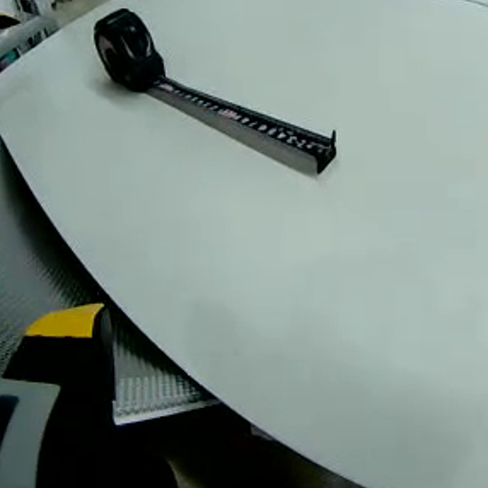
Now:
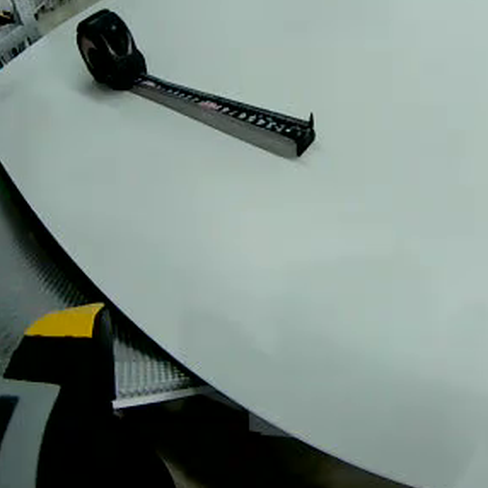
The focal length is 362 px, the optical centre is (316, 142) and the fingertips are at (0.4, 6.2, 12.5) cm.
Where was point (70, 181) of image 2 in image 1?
[83, 184]
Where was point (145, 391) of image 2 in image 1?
[156, 405]
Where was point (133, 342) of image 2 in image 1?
[143, 352]
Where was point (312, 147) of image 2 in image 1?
[332, 165]
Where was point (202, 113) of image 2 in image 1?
[220, 121]
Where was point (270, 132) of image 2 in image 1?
[290, 146]
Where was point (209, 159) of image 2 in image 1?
[224, 169]
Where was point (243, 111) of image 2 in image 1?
[263, 123]
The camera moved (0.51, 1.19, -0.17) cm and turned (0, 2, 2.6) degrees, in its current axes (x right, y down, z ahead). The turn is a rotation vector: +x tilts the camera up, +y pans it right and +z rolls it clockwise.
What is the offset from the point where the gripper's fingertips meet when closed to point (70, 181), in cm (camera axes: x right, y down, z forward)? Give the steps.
Same point in image 1: (83, 184)
Lens distortion: too large to triangulate
Depth ≈ 27.0 cm
Right of the camera ≈ -22.1 cm
Down from the camera ≈ 3.5 cm
Offset = (right, down, depth) − fingertips = (-22.1, 3.5, 27.0) − (0.4, 6.2, 12.5) = (-22.5, -2.7, 14.5) cm
Between the fingers? no
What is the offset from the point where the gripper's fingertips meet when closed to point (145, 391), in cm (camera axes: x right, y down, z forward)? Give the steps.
Same point in image 1: (156, 405)
Lens distortion: too large to triangulate
Depth ≈ 13.1 cm
Right of the camera ≈ -8.3 cm
Down from the camera ≈ 12.2 cm
Offset = (right, down, depth) − fingertips = (-8.3, 12.2, 13.1) − (0.4, 6.2, 12.5) = (-8.7, 6.0, 0.6) cm
Between the fingers? no
